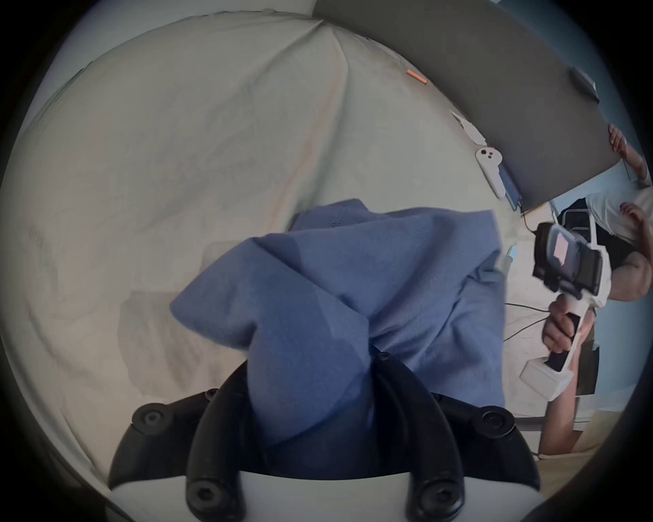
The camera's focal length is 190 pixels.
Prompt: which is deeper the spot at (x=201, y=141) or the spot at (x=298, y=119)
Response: the spot at (x=298, y=119)

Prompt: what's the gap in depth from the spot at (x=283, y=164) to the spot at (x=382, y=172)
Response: about 3.5cm

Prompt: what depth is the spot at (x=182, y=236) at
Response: about 9.9cm

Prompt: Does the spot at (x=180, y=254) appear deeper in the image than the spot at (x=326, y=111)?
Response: no

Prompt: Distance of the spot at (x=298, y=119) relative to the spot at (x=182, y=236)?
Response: about 14.8cm

